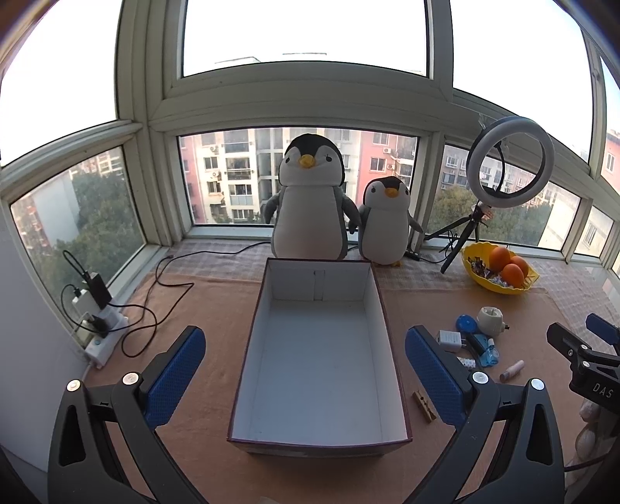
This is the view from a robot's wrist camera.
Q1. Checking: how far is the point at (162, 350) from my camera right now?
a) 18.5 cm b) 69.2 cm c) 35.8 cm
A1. c

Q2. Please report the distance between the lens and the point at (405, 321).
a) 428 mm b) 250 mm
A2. a

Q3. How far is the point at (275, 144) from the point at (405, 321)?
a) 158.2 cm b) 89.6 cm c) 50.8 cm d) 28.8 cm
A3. c

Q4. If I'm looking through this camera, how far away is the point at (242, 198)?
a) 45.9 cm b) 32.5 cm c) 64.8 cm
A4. c

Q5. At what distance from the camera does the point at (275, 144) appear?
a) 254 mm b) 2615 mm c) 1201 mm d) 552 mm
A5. d

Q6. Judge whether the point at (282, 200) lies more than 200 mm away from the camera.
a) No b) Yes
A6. b

